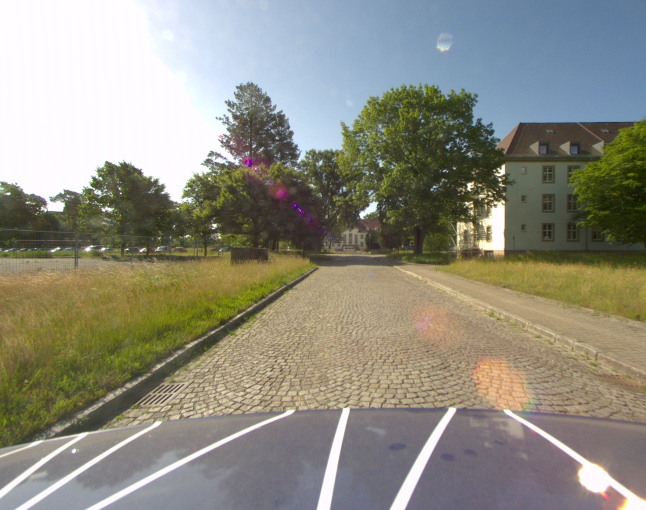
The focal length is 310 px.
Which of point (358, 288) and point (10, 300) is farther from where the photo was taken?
point (358, 288)

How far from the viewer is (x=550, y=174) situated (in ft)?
116

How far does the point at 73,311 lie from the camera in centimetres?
525

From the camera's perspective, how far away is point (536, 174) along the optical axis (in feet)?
116

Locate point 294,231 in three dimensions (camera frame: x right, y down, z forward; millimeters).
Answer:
(-3045, -2650, 35428)

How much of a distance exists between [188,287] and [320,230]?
2848 cm

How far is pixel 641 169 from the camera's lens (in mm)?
28614

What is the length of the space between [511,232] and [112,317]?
40.3 metres

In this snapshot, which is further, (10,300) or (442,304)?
(442,304)

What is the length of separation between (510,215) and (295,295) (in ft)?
113

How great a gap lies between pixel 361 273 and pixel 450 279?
5378mm

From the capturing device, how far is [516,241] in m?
35.9

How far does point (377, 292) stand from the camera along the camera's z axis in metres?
11.2

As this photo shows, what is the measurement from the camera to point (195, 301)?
742 cm

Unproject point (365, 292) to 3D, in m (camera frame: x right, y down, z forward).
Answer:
(1.55, 1.35, 11.19)

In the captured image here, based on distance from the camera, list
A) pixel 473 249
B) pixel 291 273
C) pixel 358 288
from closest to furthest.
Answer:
pixel 358 288
pixel 291 273
pixel 473 249

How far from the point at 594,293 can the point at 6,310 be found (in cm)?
1307

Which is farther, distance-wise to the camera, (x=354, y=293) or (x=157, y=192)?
(x=157, y=192)

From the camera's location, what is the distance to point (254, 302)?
29.4ft

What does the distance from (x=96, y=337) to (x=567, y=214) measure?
147ft

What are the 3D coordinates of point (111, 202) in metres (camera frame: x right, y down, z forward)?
(-23.47, -5.88, 37.15)

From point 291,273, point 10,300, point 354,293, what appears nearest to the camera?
point 10,300

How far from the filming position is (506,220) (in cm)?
3600
